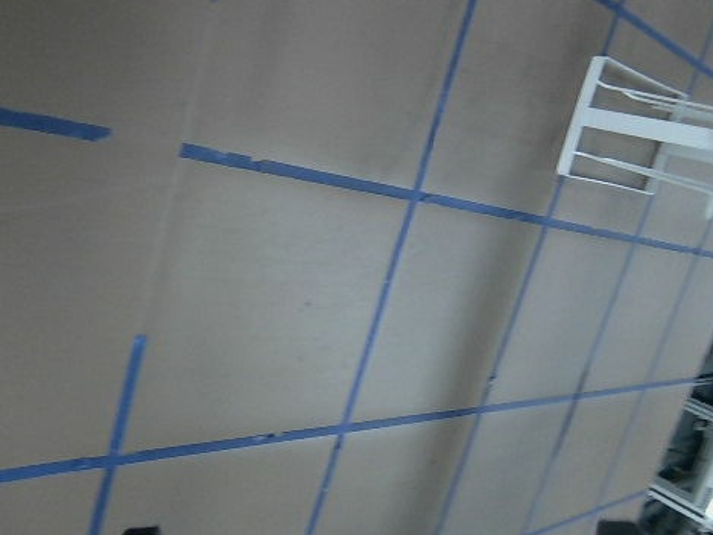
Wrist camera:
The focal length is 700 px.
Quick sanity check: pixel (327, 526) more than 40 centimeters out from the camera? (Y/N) Y.
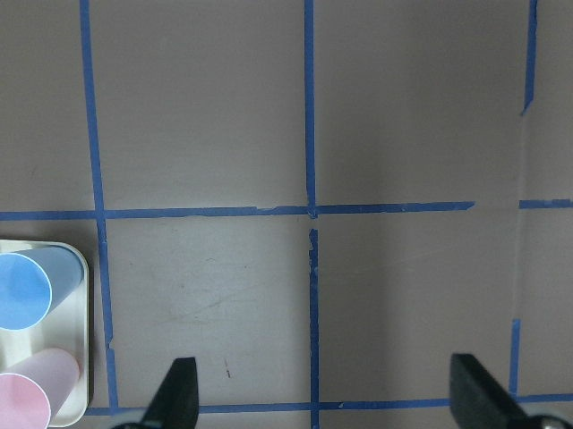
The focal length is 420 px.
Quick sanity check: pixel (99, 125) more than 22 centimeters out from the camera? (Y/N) Y.
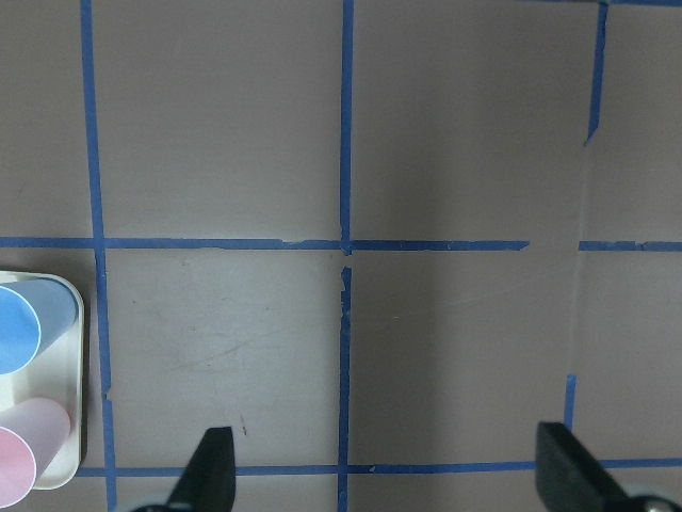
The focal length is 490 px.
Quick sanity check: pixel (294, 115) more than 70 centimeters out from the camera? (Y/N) N.
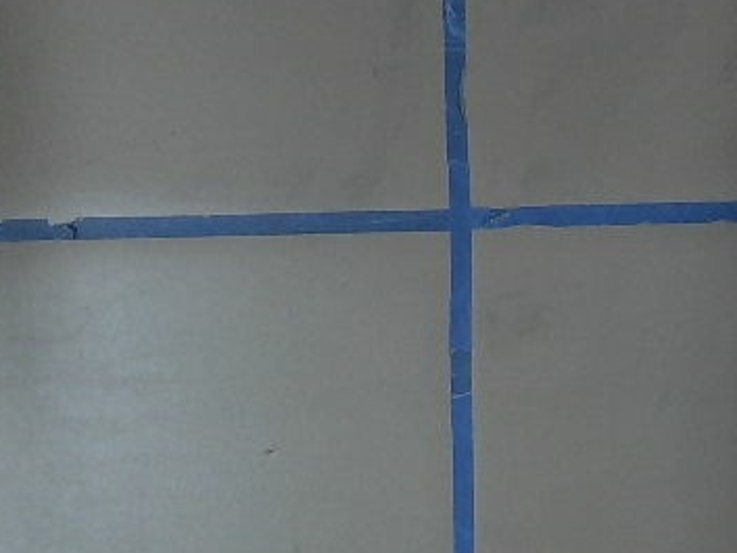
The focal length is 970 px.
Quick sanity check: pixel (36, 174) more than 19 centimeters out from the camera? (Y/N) Y.
